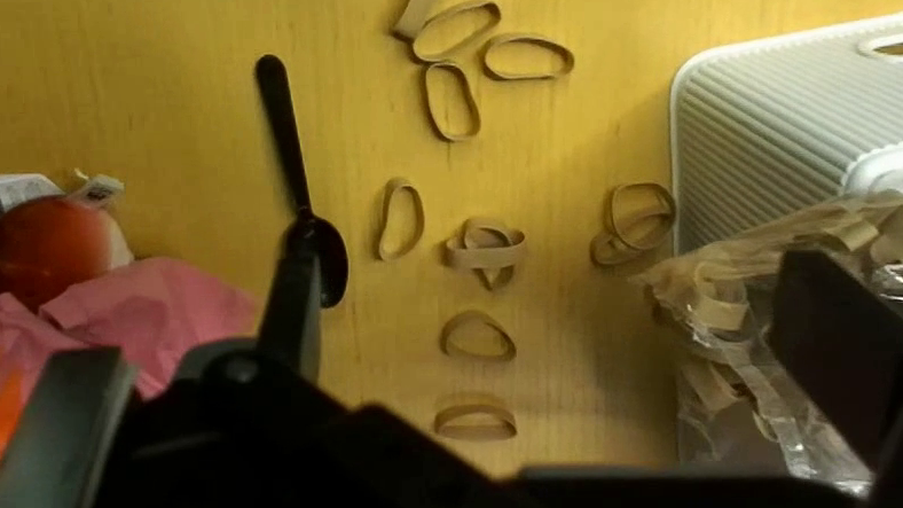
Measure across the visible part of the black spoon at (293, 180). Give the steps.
Real size ≈ 15.0 cm
Opposite edges: (255, 68), (335, 304)
Size in the image = √((335 - 255)² + (304 - 68)²) = 249 px
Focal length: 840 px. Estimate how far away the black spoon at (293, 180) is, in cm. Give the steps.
Depth = focal length × real size / size in the image = 840 × 15.0 / 249 = 50.6 cm
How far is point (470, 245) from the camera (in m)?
0.525
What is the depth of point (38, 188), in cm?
48.2
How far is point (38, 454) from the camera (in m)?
0.095
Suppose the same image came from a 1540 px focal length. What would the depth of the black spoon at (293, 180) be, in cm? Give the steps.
Depth = focal length × real size / size in the image = 1540 × 15.0 / 249 = 92.8 cm
